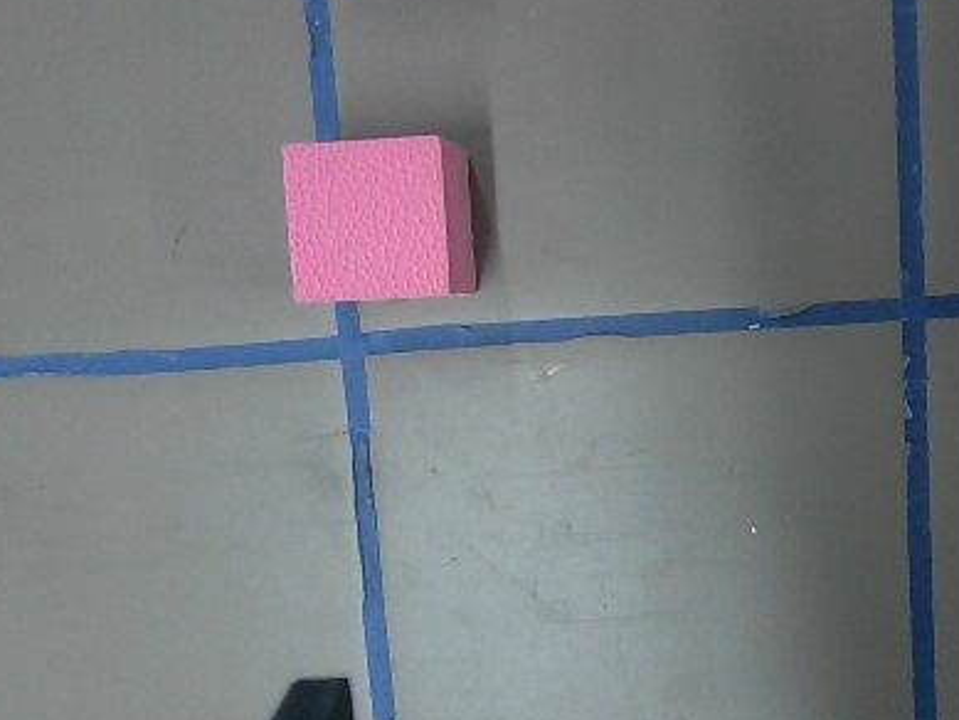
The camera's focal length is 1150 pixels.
the pinkish-red block at (x=378, y=208) distance from lens: 43.1 cm
the pinkish-red block at (x=378, y=208) measured width: 7.0 cm
